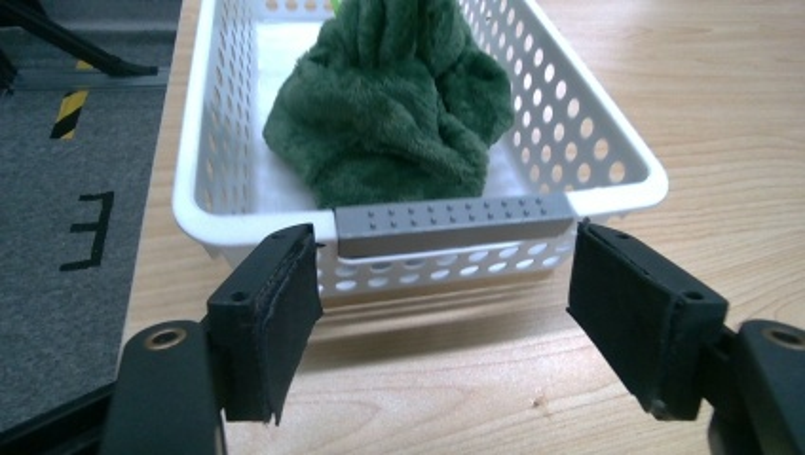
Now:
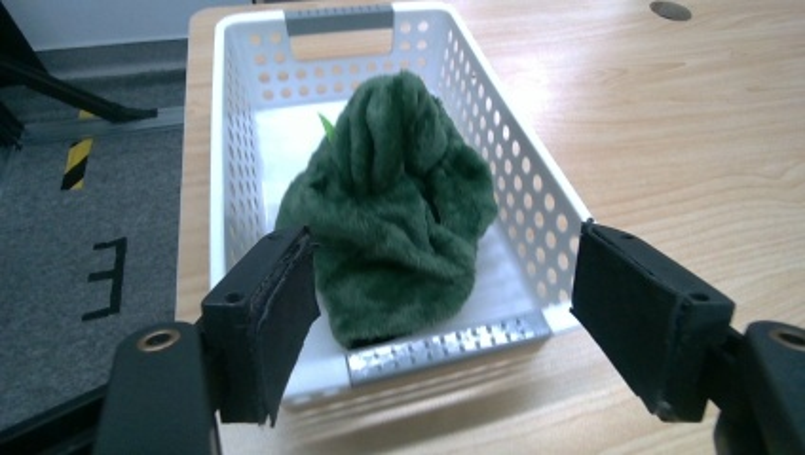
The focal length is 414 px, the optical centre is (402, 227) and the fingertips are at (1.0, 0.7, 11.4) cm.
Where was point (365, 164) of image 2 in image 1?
[374, 34]
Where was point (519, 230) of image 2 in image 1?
[534, 150]
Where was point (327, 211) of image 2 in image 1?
[326, 78]
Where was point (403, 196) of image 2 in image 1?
[413, 71]
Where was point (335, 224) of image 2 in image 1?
[334, 92]
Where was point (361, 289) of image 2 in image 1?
[357, 176]
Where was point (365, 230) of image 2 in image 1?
[368, 99]
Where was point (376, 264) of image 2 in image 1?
[377, 154]
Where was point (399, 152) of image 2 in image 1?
[413, 25]
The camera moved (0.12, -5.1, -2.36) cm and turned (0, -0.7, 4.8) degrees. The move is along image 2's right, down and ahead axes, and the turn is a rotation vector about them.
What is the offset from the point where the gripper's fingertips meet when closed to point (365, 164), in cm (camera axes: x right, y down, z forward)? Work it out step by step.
Match in image 1: (374, 34)
Lens distortion: small
With the camera's turn undone = (374, 34) rotated by (0, 0.7, -4.8) degrees = (363, 37)
Disparity in y = 37 - 164 = -127 px
Pixels from centre = 37 - 227 = -190 px
Depth = (focal length · move down - pixels from centre · move ahead) / disparity = (414 · (-5.1) - (-190) · (-2.36)) / (-127) = (-2111.4 - 448.4) / (-127) = -2559.8 / (-127) = 20.2 cm
Right of the camera = (x - centre x) · depth / focal length = (365 - 402) · 20.2 / 414 = -1.8 cm
Down from the camera = (y - centre y) · depth / focal length = (164 - 227) · 20.2 / 414 = -3.1 cm
Offset = (right, down, depth) - fingertips = (-1.8, -3.1, 20.2) - (1.0, 0.7, 11.4) = (-2.8, -3.8, 8.8) cm
Would the fingertips close on that exact spot? no
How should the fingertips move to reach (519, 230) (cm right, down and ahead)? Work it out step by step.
Match in image 1: (534, 150)
Lens distortion: small
With the camera's turn undone = (534, 150) rotated by (0, 0.7, -4.8) degrees = (533, 139)
Disparity in y = 139 - 230 = -91 px
Pixels from centre = 139 - 227 = -88 px
Depth = (focal length · move down - pixels from centre · move ahead) / disparity = (414 · (-5.1) - (-88) · (-2.36)) / (-91) = (-2111.4 - 207.68) / (-91) = -2319.08 / (-91) = 25.5 cm
Right of the camera = (x - centre x) · depth / focal length = (519 - 402) · 25.5 / 414 = 7.2 cm
Down from the camera = (y - centre y) · depth / focal length = (230 - 227) · 25.5 / 414 = 0.2 cm
Offset = (right, down, depth) - fingertips = (7.2, 0.2, 25.5) - (1.0, 0.7, 11.4) = (6.2, -0.5, 14.1) cm
Would the fingertips close on that exact spot? no
